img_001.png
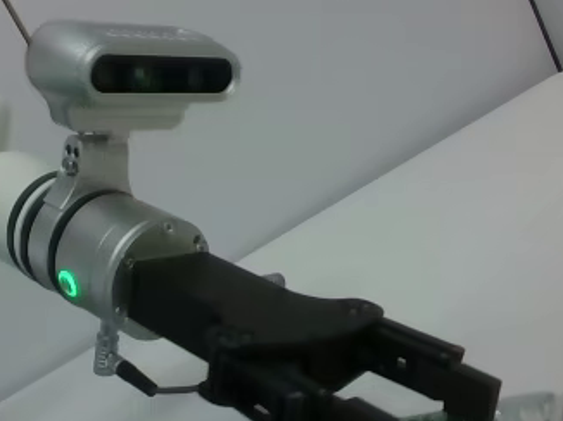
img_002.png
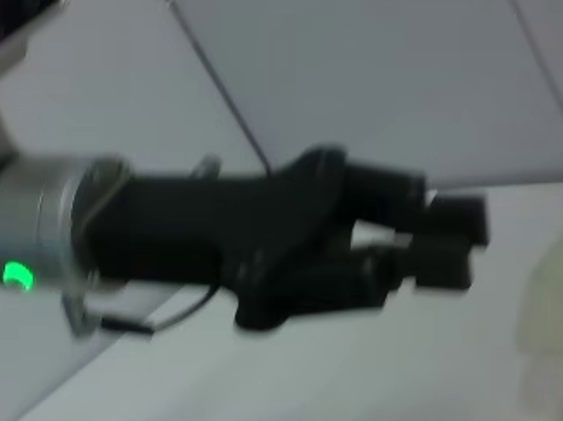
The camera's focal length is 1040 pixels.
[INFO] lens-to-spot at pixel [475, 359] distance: 0.60 metres.
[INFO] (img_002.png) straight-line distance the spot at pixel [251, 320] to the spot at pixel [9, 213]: 0.11 metres.
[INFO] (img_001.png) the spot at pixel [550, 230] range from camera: 0.67 metres.
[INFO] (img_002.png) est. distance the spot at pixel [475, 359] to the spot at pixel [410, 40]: 0.29 metres.
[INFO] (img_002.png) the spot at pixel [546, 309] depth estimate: 0.51 metres.
